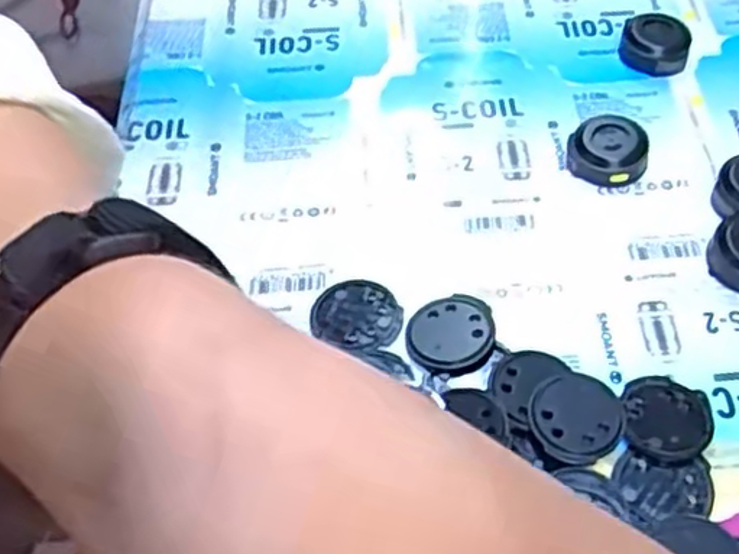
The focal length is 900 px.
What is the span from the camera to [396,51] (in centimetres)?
39.4

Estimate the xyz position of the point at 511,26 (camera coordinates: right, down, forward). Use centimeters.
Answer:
(6.5, -11.5, 40.2)

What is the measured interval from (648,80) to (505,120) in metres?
0.068

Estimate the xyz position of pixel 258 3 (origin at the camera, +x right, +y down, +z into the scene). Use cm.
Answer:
(-5.2, -12.9, 42.7)

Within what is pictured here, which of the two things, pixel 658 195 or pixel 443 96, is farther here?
pixel 443 96

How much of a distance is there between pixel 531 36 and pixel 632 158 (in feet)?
0.316

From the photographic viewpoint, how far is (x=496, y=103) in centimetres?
37.2

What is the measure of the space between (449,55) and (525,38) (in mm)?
37

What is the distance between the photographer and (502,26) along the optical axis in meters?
0.402

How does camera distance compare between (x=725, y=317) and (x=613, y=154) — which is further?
(x=613, y=154)

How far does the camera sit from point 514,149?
0.355 meters

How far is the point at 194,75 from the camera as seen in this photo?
1.297 ft

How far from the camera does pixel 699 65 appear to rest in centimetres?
37.4

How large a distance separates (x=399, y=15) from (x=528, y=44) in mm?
63

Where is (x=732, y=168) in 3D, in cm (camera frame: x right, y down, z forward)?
(13.7, -4.1, 32.3)

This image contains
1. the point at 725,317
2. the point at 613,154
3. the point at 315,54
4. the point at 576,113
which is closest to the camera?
the point at 725,317

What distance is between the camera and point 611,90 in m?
0.371

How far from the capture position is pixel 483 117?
1.202 feet

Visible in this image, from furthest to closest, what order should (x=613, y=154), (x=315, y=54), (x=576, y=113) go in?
(x=315, y=54) → (x=576, y=113) → (x=613, y=154)

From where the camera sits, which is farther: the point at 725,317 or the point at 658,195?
the point at 658,195

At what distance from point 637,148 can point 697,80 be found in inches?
2.47

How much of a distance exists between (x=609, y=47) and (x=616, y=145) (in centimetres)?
7.7

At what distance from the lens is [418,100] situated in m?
0.376
